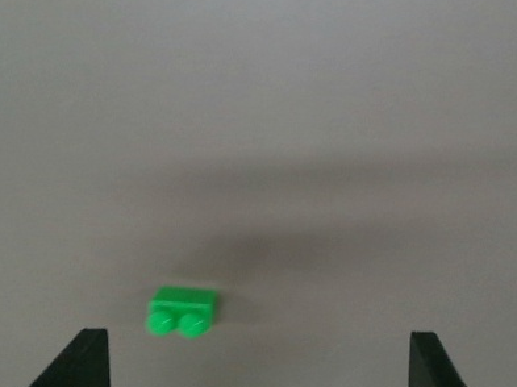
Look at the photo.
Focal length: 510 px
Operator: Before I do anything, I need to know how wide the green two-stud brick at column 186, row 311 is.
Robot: 6.6 centimetres
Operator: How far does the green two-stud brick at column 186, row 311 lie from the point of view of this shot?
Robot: 52.6 centimetres
